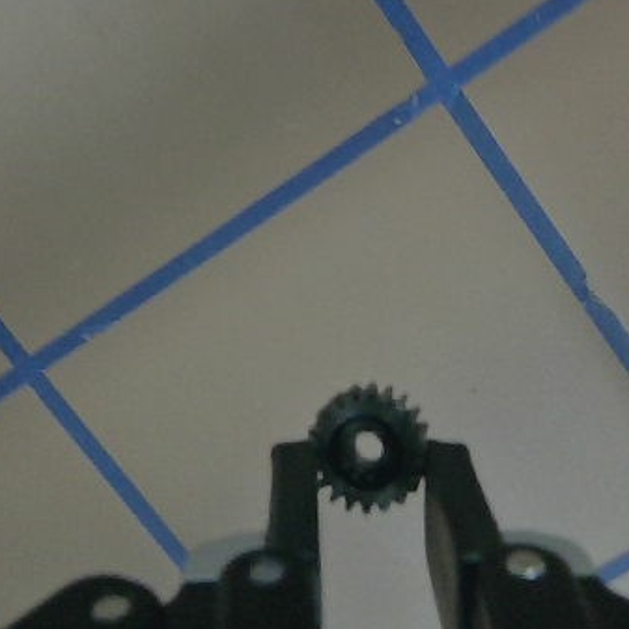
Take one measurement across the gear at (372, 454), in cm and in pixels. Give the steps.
Physical span ≈ 2.2 cm
Endpoints: (358, 388), (384, 508)
Span in the image = √((384 − 358)² + (508 − 388)²) = 123 px
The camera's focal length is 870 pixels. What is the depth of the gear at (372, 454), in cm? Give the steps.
Distance = focal length × physical span / span in the image = 870 × 2.2 / 123 = 15.6 cm
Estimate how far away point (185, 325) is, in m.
0.41
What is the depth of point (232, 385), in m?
0.42
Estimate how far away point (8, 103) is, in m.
0.40
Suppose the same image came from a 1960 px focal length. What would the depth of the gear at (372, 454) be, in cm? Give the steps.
Distance = focal length × physical span / span in the image = 1960 × 2.2 / 123 = 35.1 cm
